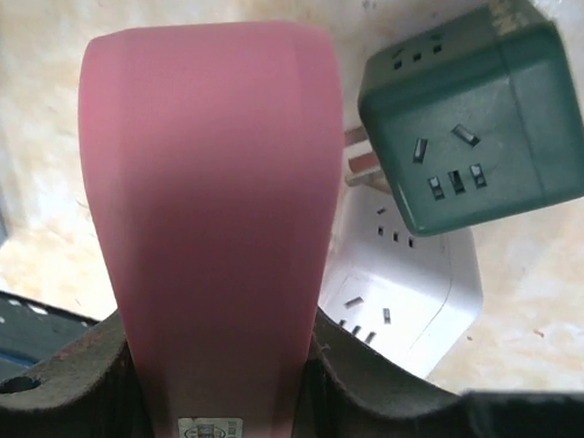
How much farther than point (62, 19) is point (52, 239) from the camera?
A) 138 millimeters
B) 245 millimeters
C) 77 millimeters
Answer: C) 77 millimeters
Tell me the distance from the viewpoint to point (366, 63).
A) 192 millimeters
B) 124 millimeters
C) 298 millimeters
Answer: A) 192 millimeters
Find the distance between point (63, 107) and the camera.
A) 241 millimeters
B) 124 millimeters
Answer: A) 241 millimeters
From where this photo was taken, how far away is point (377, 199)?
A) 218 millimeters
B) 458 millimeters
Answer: A) 218 millimeters
